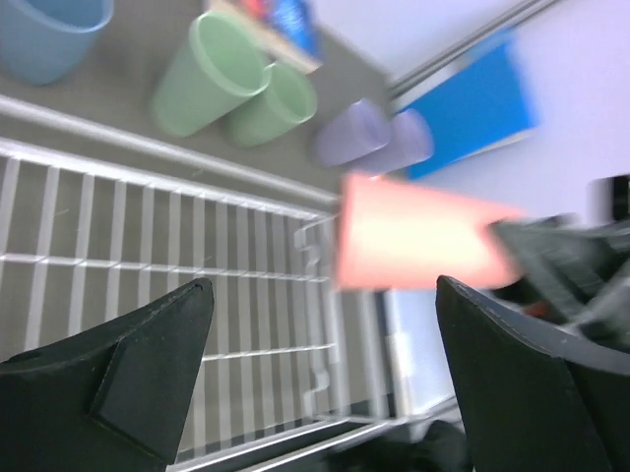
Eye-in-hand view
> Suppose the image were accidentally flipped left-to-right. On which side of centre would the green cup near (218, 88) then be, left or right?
Right
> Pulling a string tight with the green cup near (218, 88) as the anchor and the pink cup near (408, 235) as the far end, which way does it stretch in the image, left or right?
Right
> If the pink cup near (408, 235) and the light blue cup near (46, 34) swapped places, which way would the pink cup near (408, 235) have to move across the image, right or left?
Left
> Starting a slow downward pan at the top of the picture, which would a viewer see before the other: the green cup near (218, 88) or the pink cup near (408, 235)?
The green cup
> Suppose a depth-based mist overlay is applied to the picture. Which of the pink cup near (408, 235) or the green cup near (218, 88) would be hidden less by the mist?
The pink cup
